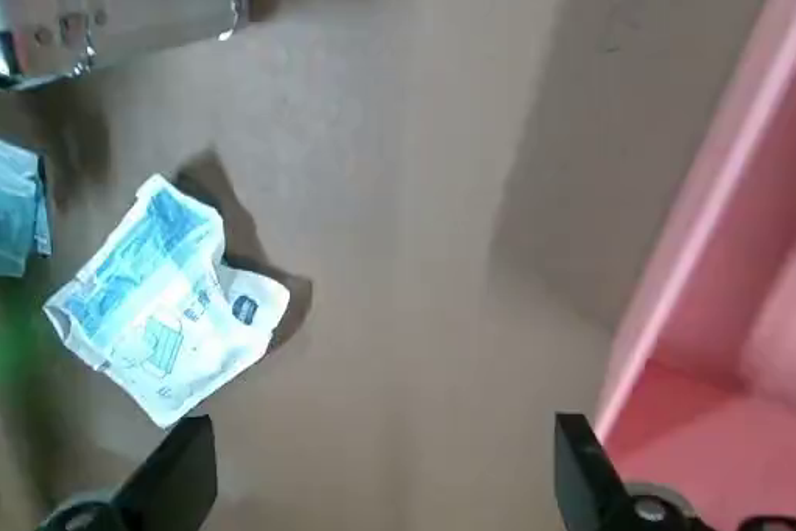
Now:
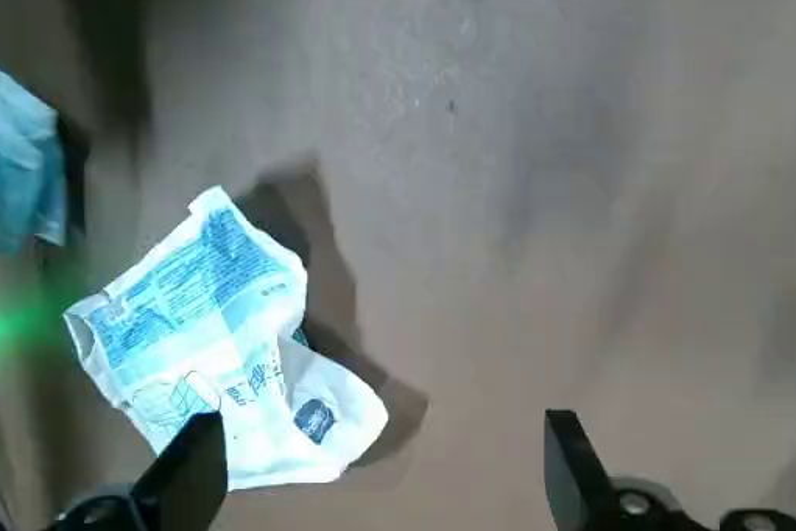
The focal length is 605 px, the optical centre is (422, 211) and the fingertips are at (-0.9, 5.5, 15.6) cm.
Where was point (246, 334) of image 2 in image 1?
[191, 267]
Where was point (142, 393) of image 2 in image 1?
[119, 345]
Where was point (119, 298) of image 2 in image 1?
[90, 277]
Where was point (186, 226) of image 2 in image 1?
[135, 209]
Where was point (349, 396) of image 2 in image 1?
[263, 288]
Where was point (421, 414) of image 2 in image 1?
[310, 291]
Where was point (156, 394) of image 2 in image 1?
[131, 341]
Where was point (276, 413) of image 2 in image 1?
[220, 315]
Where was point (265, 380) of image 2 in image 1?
[208, 296]
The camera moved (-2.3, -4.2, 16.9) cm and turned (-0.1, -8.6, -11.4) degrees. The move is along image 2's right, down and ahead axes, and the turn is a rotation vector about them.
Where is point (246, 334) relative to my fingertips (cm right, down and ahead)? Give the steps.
Same point in image 1: (191, 267)
Lens distortion: small
Corrected for the turn = (191, 267) rotated by (0.1, 8.6, 11.4) degrees = (284, 228)
Parallax in y = 228 − 334 = -106 px
Pixels from centre = 228 − 211 = 17 px
Depth = (focal length × move down − pixels from centre × move ahead) / parallax = (605 × (-4.2) − 17 × 16.9) / (-106) = (-2541 − 287.3) / (-106) = -2828.3 / (-106) = 26.7 cm
Right of the camera = (x − centre x) × depth / focal length = (246 − 422) × 26.7 / 605 = -7.8 cm
Down from the camera = (y − centre y) × depth / focal length = (334 − 211) × 26.7 / 605 = 5.4 cm
Offset = (right, down, depth) − fingertips = (-7.8, 5.4, 26.7) − (-0.9, 5.5, 15.6) = (-6.9, -0.1, 11.1) cm
Between the fingers? no
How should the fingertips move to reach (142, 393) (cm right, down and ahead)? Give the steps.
Same point in image 1: (119, 345)
Lens distortion: small
Corrected for the turn = (119, 345) rotated by (0.1, 8.6, 11.4) degrees = (206, 286)
Parallax in y = 286 − 393 = -107 px
Pixels from centre = 286 − 211 = 75 px
Depth = (focal length × move down − pixels from centre × move ahead) / parallax = (605 × (-4.2) − 75 × 16.9) / (-107) = (-2541 − 1267.5) / (-107) = -3808.5 / (-107) = 35.6 cm
Right of the camera ≈ -16.6 cm
Down from the camera ≈ 10.8 cm
Offset = (right, down, depth) − fingertips = (-16.6, 10.8, 35.6) − (-0.9, 5.5, 15.6) = (-15.7, 5.3, 20.0) cm
Between the fingers? no
